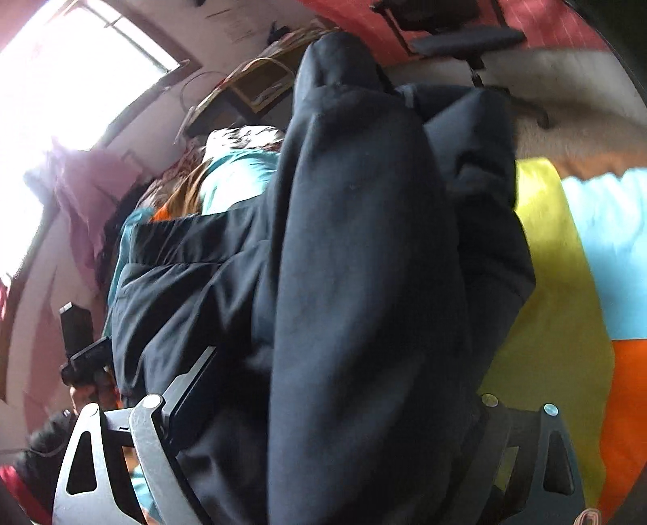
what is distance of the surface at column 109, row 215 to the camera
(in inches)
~24.3 inches

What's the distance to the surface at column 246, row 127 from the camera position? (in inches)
~22.8 inches

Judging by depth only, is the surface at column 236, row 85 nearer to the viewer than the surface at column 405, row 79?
Yes

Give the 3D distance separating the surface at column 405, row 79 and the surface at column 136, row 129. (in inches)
~58.8 inches

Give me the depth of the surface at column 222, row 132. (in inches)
~23.6 inches

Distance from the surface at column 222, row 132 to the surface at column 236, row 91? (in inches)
~6.3 inches

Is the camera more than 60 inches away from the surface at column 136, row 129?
No

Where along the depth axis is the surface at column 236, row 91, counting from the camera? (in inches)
~22.8 inches

